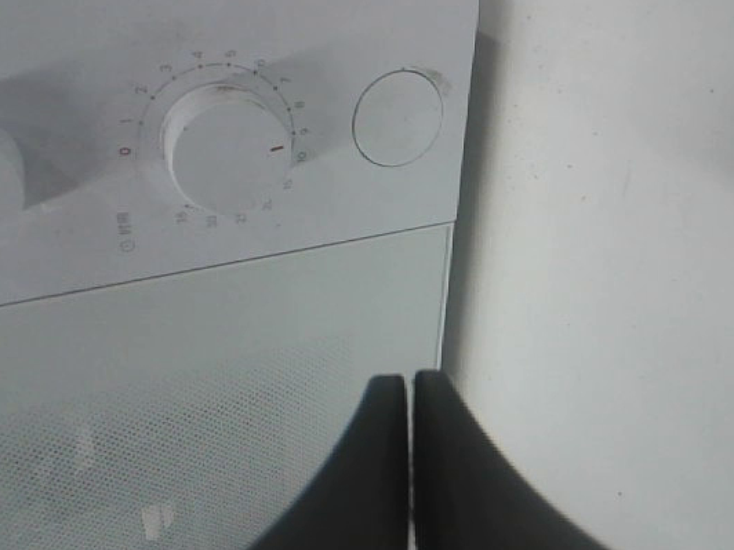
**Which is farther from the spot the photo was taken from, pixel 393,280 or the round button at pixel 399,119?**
Pixel 393,280

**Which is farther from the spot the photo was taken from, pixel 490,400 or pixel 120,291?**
Pixel 490,400

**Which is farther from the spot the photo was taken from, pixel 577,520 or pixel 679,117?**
Pixel 577,520

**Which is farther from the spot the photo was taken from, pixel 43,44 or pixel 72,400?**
Pixel 72,400

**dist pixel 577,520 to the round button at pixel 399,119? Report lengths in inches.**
6.1 inches

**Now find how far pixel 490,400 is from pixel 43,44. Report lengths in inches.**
8.2 inches

